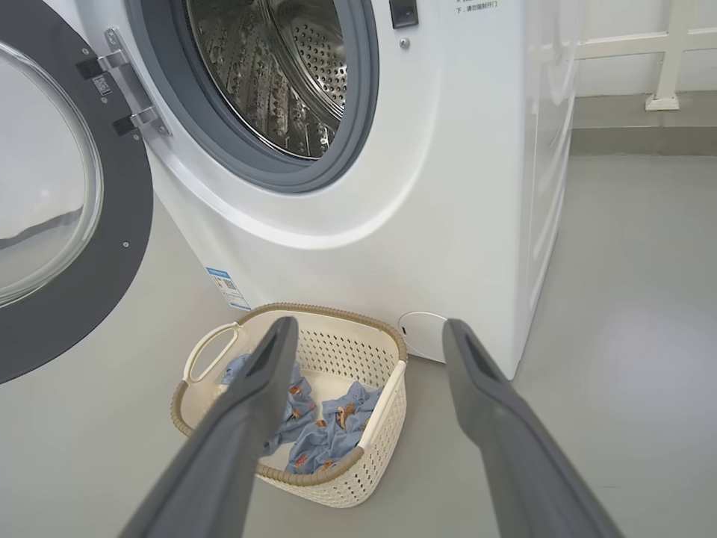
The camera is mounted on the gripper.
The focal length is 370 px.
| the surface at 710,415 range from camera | 0.41m |
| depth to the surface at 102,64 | 0.43m |
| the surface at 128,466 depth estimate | 0.55m |
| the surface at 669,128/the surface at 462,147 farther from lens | The surface at 669,128 |
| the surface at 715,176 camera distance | 0.75m |
